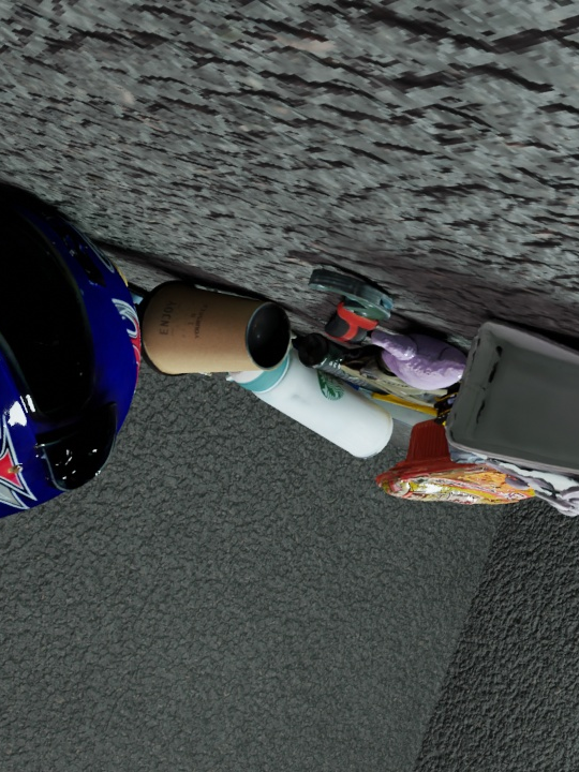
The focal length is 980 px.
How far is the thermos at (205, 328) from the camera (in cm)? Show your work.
Edges: (140, 328), (290, 328)
True span parallel to the image plane ≈ 13.8 cm
Span in the image = 290 - 140 = 150 px
Distance from the camera = focal length × true span / span in the image = 980 × 13.8 / 150 = 90.2 cm
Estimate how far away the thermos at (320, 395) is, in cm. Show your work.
Edges: (241, 372), (374, 455)
True span parallel to the image plane ≈ 17.0 cm
Span in the image = √((374 - 241)² + (455 - 372)²) = 157 px
Distance from the camera = focal length × true span / span in the image = 980 × 17.0 / 157 = 106.1 cm
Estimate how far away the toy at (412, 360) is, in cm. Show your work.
Edges: (369, 338), (465, 367)
True span parallel to the image plane ≈ 7.5 cm
Span in the image = √((465 - 369)² + (367 - 338)²) = 100 px
Distance from the camera = focal length × true span / span in the image = 980 × 7.5 / 100 = 73.5 cm
